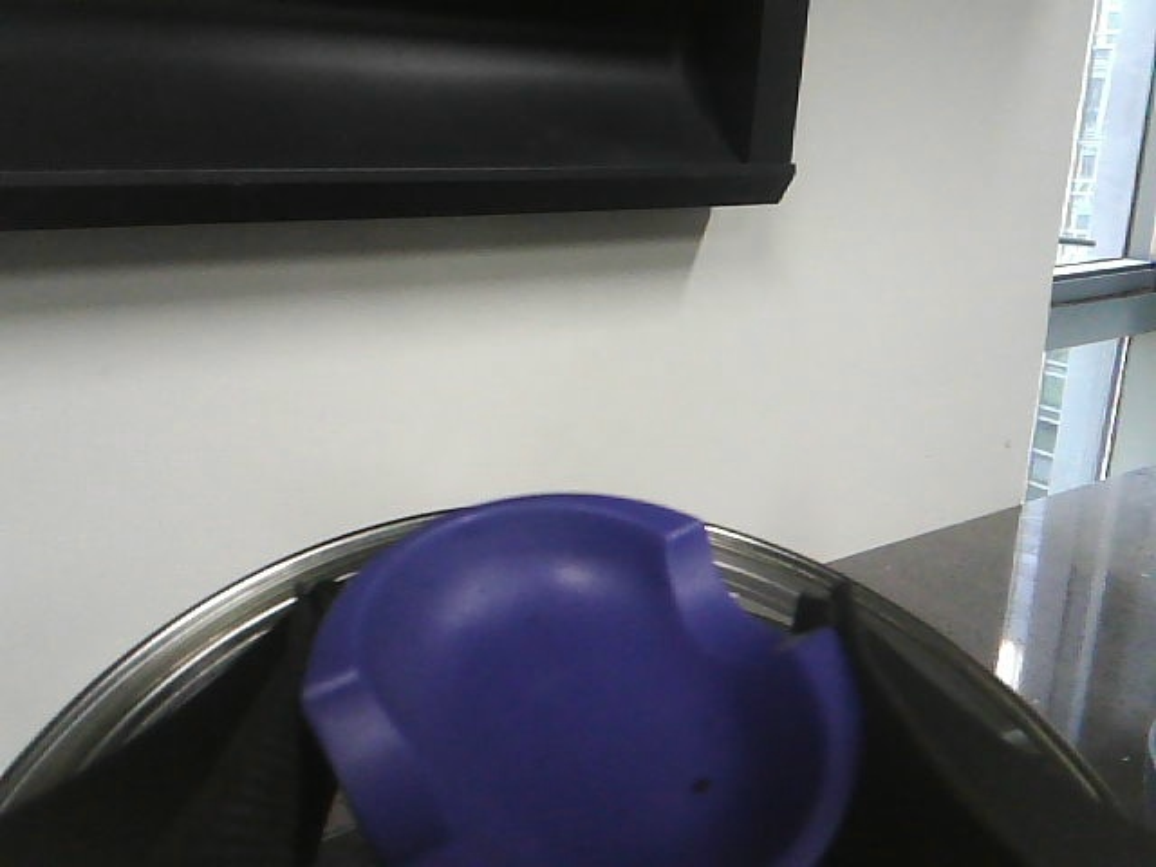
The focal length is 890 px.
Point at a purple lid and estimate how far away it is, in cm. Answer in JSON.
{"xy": [544, 685], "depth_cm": 10.2}
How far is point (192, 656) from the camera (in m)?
0.17
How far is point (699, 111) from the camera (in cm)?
51.1
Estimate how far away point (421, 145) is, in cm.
43.1
